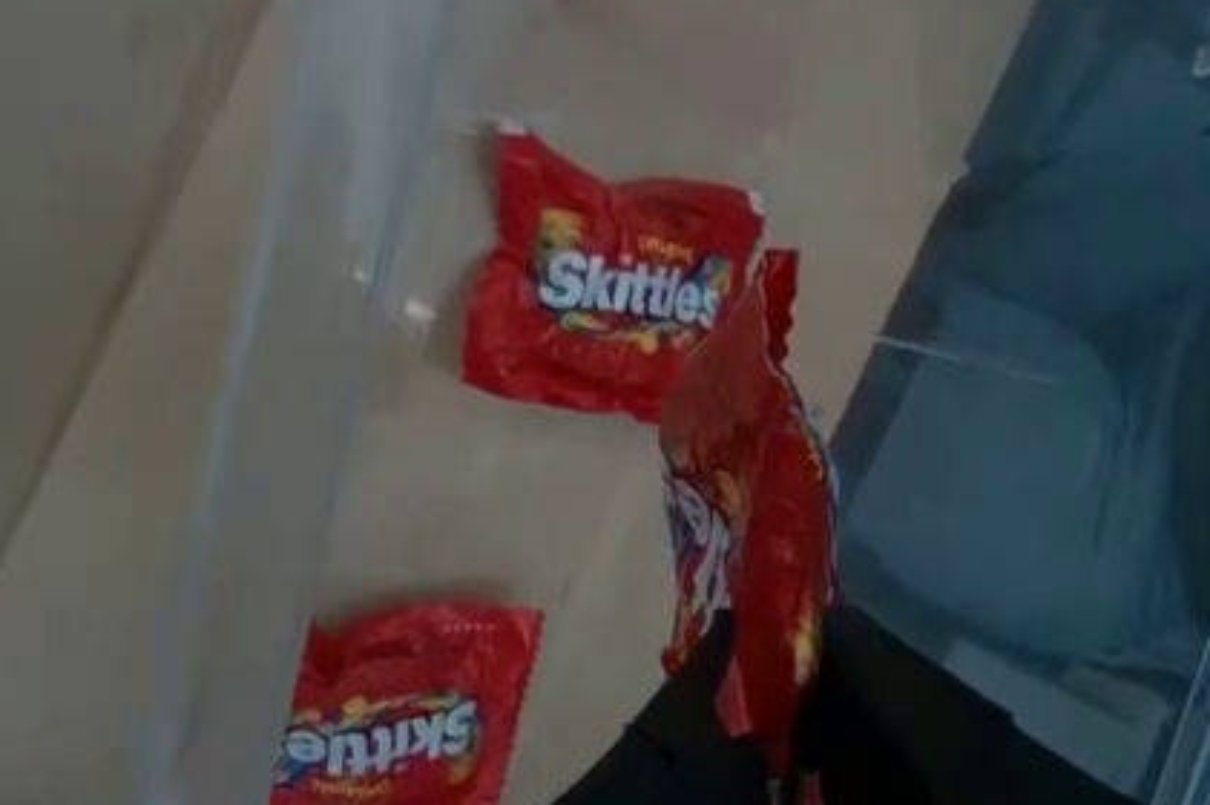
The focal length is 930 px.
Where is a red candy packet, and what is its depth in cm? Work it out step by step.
Location: (616, 265)
Opposite edges: (568, 405), (631, 181)
Apparent span = sqrt((631 - 568)^2 + (405 - 181)^2) = 233 px
Physical span: about 6.2 cm
Depth = focal length * physical span / apparent span = 930 * 6.2 / 233 = 24.7 cm
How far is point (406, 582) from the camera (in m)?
0.247
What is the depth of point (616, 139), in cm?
24.8
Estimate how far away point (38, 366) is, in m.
0.194
